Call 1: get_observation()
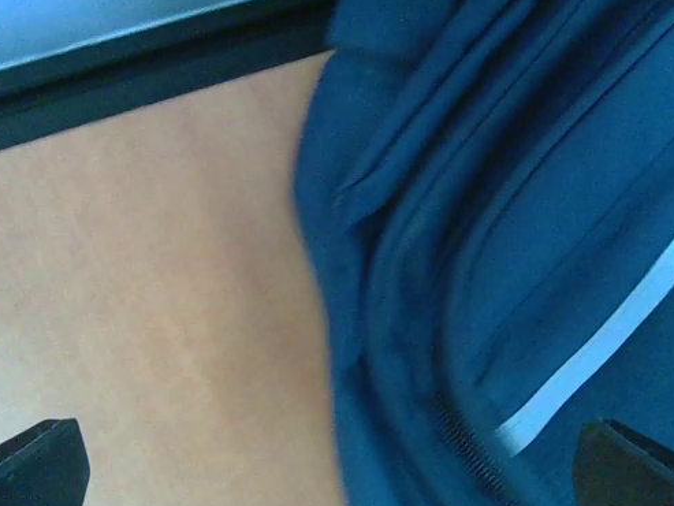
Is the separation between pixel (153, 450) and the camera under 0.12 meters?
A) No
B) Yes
A
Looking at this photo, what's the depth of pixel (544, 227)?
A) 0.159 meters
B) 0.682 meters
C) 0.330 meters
A
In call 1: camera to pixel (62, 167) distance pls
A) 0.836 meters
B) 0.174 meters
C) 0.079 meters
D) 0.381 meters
B
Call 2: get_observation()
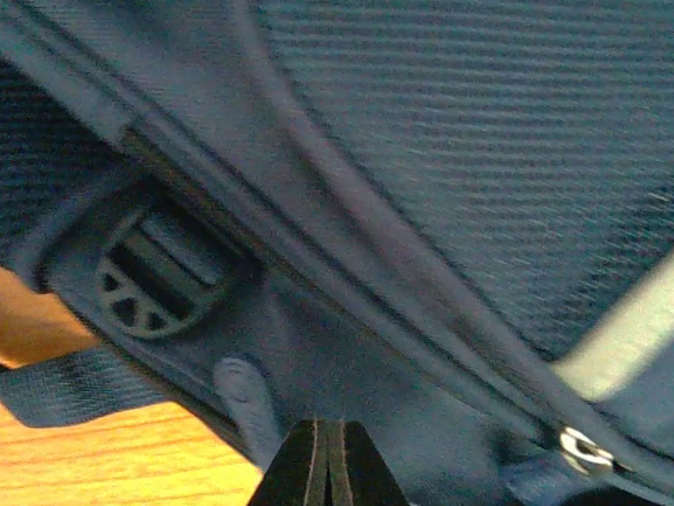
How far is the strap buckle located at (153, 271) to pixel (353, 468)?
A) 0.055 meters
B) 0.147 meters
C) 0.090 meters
C
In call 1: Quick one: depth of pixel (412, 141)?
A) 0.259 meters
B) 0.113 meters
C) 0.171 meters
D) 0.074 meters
C
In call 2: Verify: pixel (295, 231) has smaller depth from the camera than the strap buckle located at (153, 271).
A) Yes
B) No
A
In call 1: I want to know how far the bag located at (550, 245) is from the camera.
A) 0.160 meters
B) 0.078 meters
A
